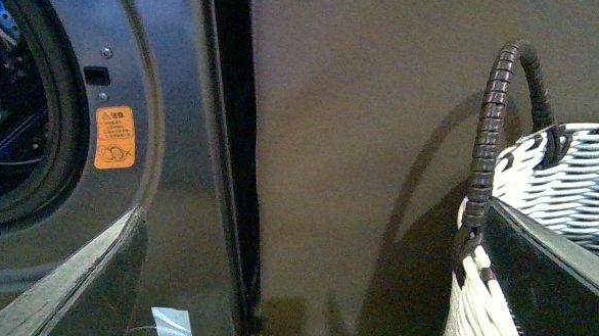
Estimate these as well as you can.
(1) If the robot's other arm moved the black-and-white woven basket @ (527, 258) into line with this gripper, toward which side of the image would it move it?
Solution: left
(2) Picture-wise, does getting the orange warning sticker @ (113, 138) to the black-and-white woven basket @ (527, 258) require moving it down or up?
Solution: down
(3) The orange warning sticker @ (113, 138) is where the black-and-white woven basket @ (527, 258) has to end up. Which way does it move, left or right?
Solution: left
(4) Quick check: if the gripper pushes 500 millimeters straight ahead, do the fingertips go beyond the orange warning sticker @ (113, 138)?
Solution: Yes
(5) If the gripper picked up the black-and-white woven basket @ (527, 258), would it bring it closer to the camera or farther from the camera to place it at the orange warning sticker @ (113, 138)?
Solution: farther
